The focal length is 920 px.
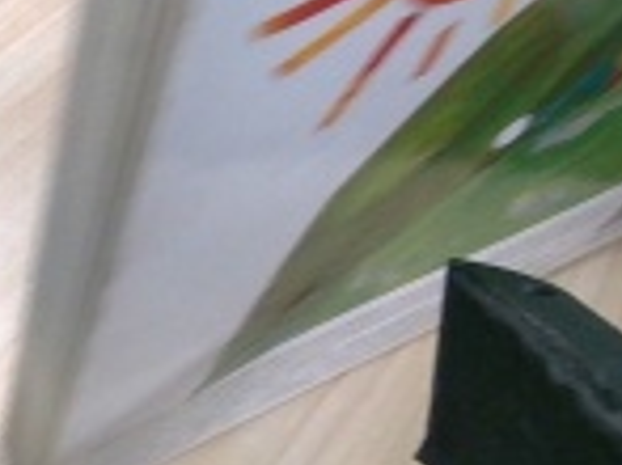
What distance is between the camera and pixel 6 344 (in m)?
0.15

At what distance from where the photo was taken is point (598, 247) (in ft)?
0.73

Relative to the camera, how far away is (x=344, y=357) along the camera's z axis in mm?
165

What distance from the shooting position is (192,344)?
0.12 meters

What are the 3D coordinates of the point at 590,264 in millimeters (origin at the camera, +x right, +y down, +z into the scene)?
(58, 7, 218)

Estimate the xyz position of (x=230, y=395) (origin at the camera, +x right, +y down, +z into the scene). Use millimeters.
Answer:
(-13, 25, 142)

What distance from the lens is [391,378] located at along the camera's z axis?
0.579ft

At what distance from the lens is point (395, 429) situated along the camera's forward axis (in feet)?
0.56

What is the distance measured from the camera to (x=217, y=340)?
0.12 metres

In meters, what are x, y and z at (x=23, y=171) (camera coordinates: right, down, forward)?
(-0.053, -0.012, 0.165)

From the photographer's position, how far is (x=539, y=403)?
85 mm

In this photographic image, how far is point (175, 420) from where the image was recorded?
0.14 m
